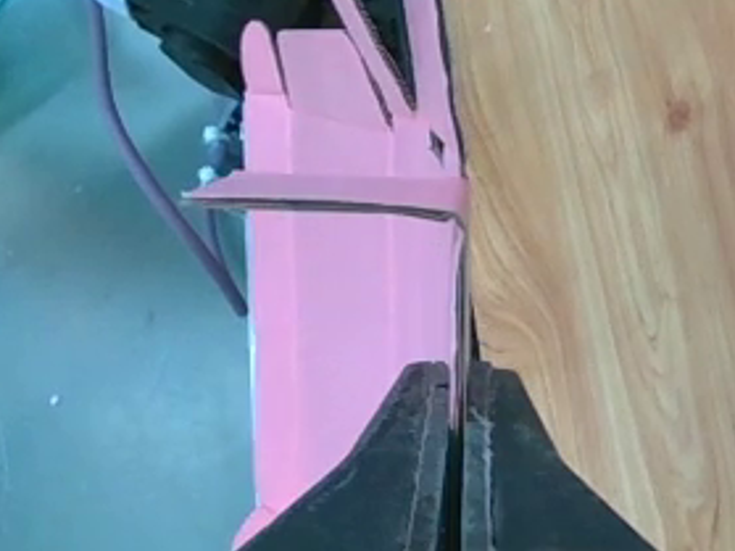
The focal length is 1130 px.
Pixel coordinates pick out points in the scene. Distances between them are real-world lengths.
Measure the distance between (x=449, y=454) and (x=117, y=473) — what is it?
1.779 feet

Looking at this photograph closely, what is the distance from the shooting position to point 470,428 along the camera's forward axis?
0.379 ft

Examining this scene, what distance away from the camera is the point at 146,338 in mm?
645

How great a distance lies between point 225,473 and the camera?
0.571 meters

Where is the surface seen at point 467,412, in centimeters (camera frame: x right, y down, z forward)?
(1.1, 1.5, 12.1)

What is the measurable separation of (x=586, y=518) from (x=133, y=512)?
54.2 cm

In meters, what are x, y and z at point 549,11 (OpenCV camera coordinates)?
(0.090, -0.129, 0.548)

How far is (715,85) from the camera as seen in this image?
47.4cm

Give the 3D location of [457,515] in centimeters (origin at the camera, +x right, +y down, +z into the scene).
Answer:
(0.8, 2.0, 9.4)

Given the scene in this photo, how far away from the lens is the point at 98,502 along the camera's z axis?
24.50 inches

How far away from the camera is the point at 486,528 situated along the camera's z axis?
89mm

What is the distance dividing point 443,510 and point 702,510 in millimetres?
350

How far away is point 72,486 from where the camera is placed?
0.642 m

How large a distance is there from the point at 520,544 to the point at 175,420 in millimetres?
537

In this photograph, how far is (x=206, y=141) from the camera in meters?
0.641

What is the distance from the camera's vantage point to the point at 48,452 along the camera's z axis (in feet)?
2.187
